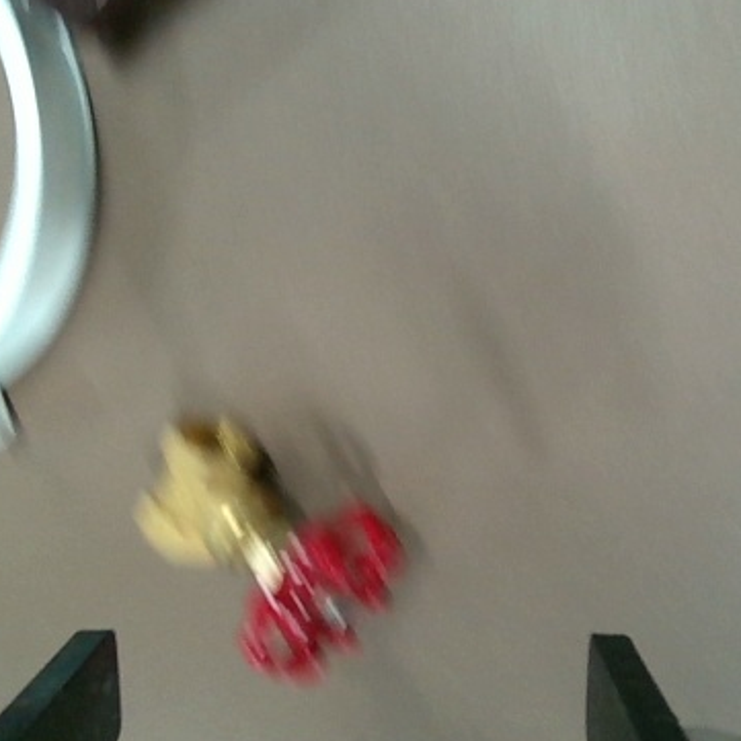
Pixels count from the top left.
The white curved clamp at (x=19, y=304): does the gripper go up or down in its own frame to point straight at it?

It's up in the gripper's frame.

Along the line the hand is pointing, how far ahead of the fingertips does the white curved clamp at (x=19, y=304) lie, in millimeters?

Roughly 73 mm ahead of the tips.

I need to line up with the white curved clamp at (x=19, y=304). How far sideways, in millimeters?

I'd say 101 mm to the left.

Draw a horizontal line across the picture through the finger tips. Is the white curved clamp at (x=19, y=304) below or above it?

The white curved clamp at (x=19, y=304) appears above the finger tips in the picture.

